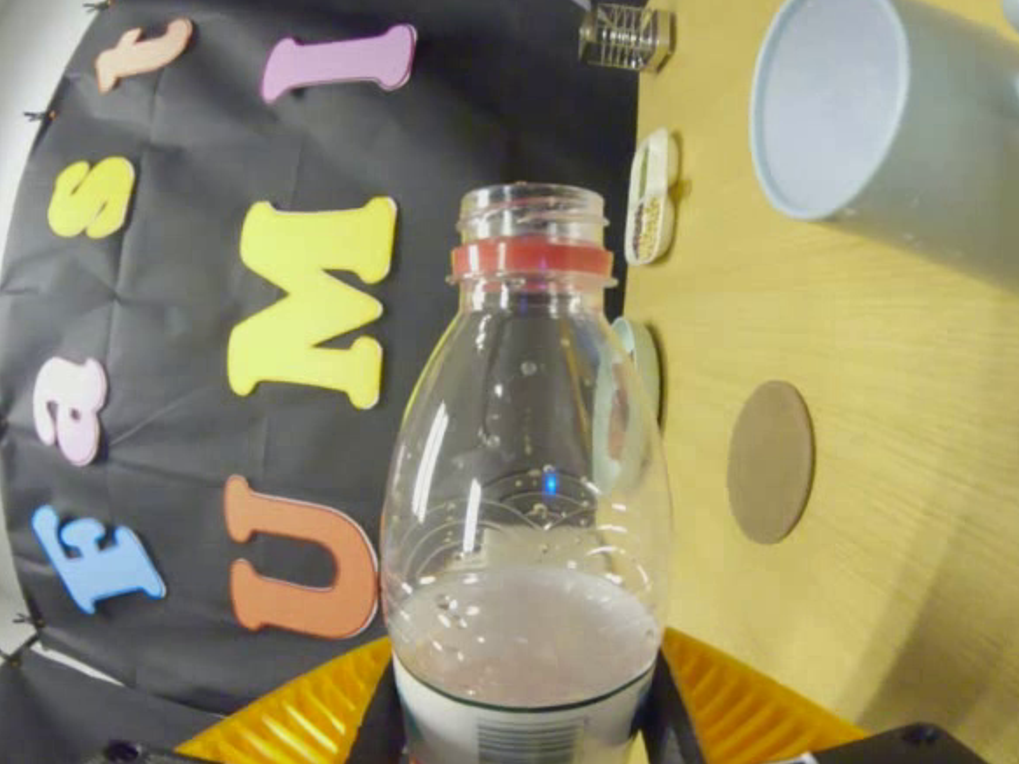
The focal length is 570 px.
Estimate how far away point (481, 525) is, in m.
0.10
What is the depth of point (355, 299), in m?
0.85
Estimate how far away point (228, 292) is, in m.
0.89
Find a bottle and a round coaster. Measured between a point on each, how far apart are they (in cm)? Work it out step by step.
Bottle: pixel (526, 497), depth ≈ 9.9 cm
Round coaster: pixel (768, 465), depth ≈ 37.1 cm
Gap in the image plane ≈ 17.5 cm
Depth gap = 37.1 - 9.9 = 27.2 cm
Straight-line distance = √(gap in the image plane² + depth gap²) = √(17.5² + 27.2²) = 32.3 cm
